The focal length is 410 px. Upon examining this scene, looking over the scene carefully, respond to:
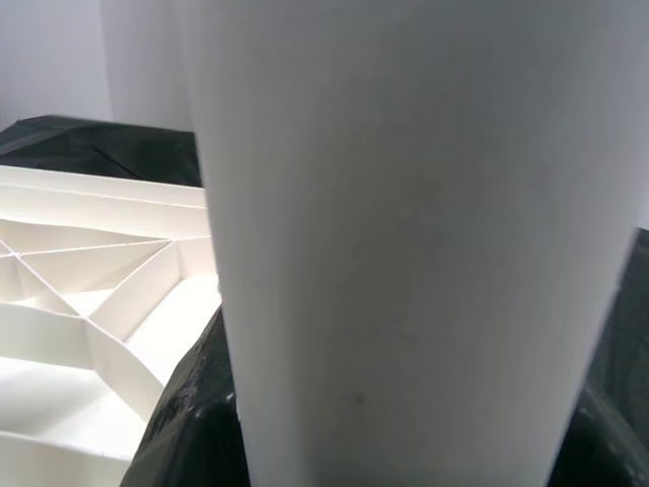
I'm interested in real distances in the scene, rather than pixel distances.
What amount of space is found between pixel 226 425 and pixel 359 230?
0.119 feet

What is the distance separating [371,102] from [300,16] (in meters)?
0.011

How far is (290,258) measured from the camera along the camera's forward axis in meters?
0.051

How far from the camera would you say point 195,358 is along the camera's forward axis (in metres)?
0.068

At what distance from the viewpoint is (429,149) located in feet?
0.142

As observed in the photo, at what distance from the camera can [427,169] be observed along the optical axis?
4.4cm

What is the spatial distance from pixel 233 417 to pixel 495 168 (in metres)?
0.050

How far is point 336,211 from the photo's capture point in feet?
0.154

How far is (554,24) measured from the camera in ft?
0.130

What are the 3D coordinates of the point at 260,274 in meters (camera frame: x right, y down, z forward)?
(-0.008, 0.005, 0.054)

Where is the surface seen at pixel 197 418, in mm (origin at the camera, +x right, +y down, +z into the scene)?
(-18, 26, 58)

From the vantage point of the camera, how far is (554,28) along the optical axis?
0.040m

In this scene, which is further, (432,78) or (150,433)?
(150,433)

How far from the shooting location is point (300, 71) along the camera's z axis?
0.141ft

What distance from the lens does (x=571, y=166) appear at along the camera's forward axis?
45 mm

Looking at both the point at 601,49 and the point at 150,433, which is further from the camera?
the point at 150,433

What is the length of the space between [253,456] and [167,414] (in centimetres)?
1.5

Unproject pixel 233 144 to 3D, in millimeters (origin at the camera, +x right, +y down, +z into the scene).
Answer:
(-11, -11, 50)

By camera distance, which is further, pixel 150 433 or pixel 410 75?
pixel 150 433
